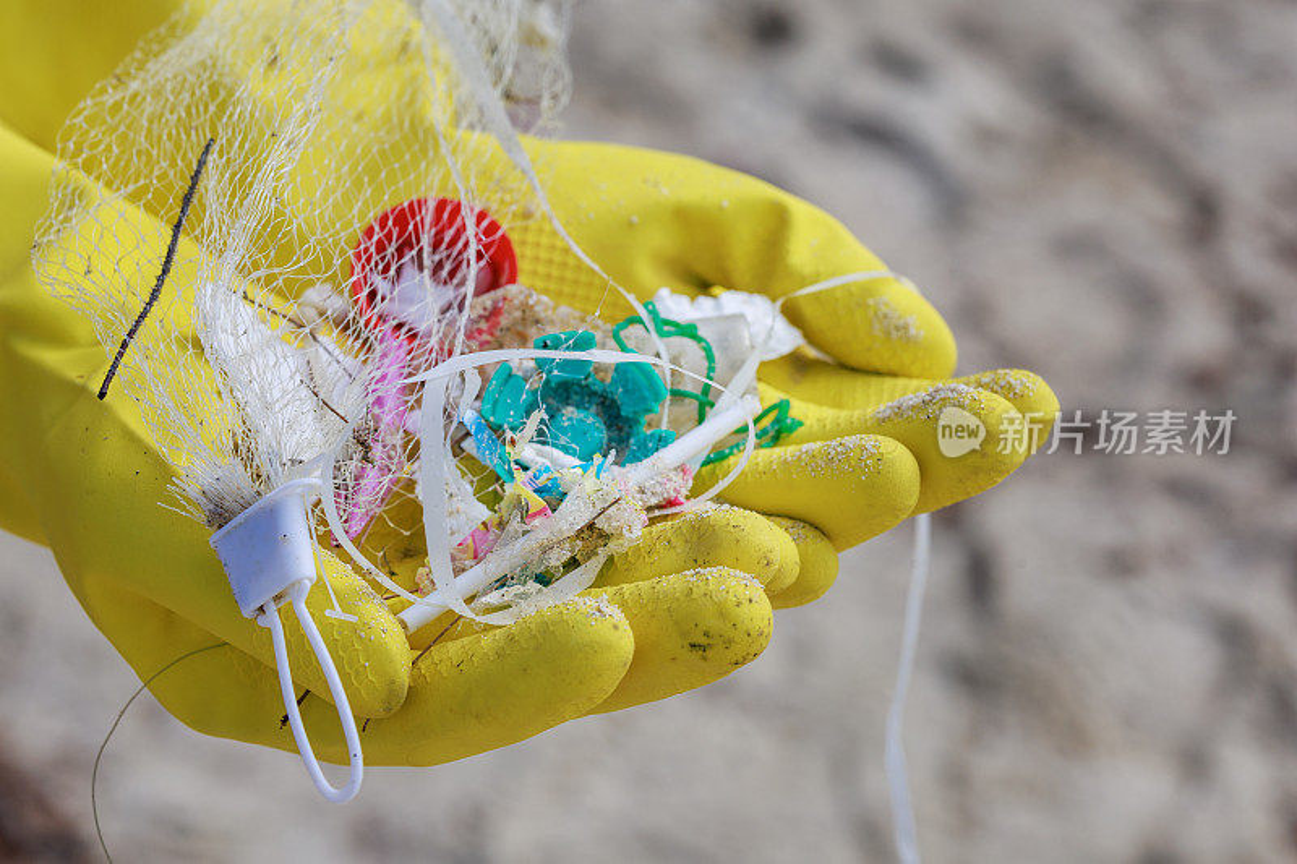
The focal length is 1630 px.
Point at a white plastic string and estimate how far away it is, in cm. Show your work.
Location: (334, 691)
Endpoints: (289, 587), (346, 801)
Span in pixels = sqrt((346 - 289)**2 + (801 - 587)**2) = 221 px
Actual span ~ 4.3 cm
Depth = focal length * actual span / span in pixels = 1630 * 4.3 / 221 = 31.7 cm
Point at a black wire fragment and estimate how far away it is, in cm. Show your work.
Location: (164, 268)
Endpoints: (102, 397), (213, 138)
Span in pixels = sqrt((213 - 102)**2 + (397 - 138)**2) = 282 px
Actual span ~ 6.2 cm
Depth = focal length * actual span / span in pixels = 1630 * 6.2 / 282 = 35.8 cm
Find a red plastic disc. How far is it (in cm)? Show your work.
Location: (425, 248)
Endpoints: (352, 261), (508, 239)
Span in pixels = sqrt((508 - 352)**2 + (261 - 239)**2) = 158 px
Actual span ~ 3.8 cm
Depth = focal length * actual span / span in pixels = 1630 * 3.8 / 158 = 39.2 cm
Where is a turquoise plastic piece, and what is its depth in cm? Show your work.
Location: (581, 402)
Endpoints: (487, 384), (675, 433)
Span in pixels = sqrt((675 - 487)**2 + (433 - 384)**2) = 194 px
Actual span ~ 4.6 cm
Depth = focal length * actual span / span in pixels = 1630 * 4.6 / 194 = 38.6 cm
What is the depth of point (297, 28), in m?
0.42
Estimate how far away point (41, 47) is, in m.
0.43
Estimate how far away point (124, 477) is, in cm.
34.8
